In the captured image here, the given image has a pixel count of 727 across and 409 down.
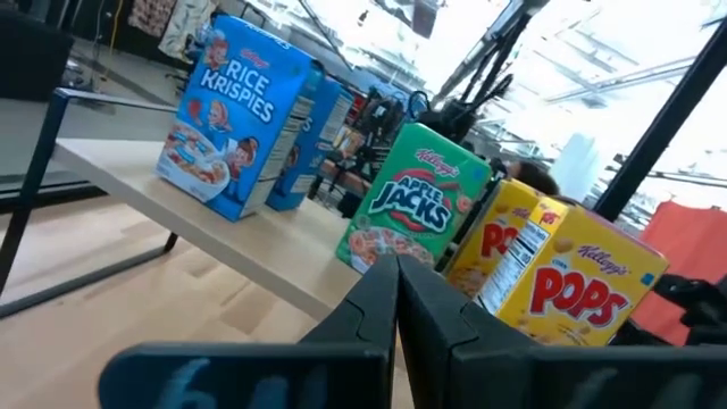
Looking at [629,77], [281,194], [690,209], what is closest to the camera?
[281,194]

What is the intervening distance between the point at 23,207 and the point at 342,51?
5.07 m

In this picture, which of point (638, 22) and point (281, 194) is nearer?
point (281, 194)

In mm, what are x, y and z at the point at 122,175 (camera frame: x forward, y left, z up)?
(244, 163, 21)

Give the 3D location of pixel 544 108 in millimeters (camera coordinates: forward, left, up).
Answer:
(4614, -2252, 1250)

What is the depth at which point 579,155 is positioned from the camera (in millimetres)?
4601

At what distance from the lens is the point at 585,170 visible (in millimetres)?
4619

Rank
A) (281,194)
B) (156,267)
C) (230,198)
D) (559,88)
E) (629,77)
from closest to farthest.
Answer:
(230,198), (281,194), (156,267), (629,77), (559,88)

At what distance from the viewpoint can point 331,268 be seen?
0.922ft

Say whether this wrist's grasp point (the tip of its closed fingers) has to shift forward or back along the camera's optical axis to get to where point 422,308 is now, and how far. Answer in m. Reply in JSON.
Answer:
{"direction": "back", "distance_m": 0.035}

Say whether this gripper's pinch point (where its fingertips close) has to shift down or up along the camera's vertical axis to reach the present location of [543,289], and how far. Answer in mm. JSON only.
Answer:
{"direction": "down", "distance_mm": 34}

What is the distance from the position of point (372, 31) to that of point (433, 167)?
5021mm

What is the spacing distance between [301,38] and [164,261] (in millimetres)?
5145

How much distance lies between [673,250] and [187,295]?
3.58 metres

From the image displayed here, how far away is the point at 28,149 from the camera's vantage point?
88.63 inches

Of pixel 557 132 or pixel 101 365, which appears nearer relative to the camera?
pixel 101 365

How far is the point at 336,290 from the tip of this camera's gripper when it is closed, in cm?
15.1

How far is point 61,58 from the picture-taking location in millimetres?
2922

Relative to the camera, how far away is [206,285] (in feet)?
1.44

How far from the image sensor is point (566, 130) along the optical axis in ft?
15.06

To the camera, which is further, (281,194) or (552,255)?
(281,194)

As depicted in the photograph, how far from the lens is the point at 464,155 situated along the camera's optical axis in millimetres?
267

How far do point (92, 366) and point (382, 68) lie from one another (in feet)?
16.35

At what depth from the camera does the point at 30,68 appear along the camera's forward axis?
273.1 cm

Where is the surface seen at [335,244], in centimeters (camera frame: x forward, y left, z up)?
(33.6, 2.8, -3.4)

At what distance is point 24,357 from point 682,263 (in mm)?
3579

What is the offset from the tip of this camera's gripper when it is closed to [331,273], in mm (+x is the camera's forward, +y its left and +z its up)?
(165, 36, -30)
